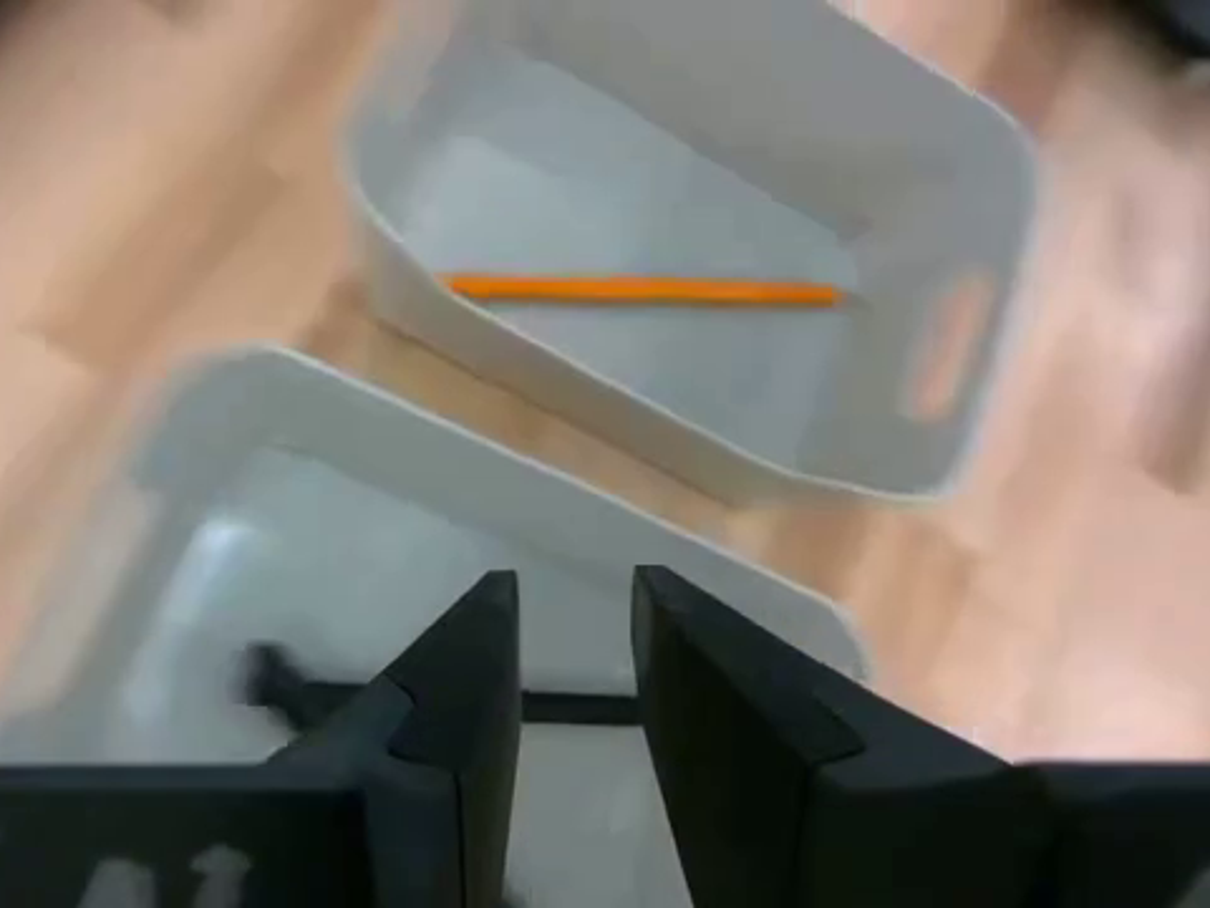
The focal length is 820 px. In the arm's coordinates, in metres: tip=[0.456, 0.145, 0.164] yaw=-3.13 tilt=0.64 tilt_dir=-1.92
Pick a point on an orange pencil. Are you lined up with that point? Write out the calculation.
Orange pencil: pixel (535, 288)
Spot straight below the gripper: (404, 641)
Offset right in the image ≈ 0.040 m
Offset up in the image ≈ 0.121 m
Image right, in the arm's axes = (cos(yaw), sin(yaw)) = (cos(-3.13), sin(-3.13)) = (-1.000, -0.012)
Image up, in the arm's axes = (-sin(yaw), cos(yaw)) = (0.012, -1.000)
Move = offset right * image right + offset up * image up = 0.040 * (-1.000, -0.012) + 0.121 * (0.012, -1.000) = (-0.039, -0.121) m
New position = tip + move = (0.456, 0.145) + (-0.039, -0.121) = (0.417, 0.024) m
Length of the move = sqrt((-0.039)^2 + (-0.121)^2) = 0.127 m
Lined up (within 0.02 m)? 0.127 >= 0.02, so no
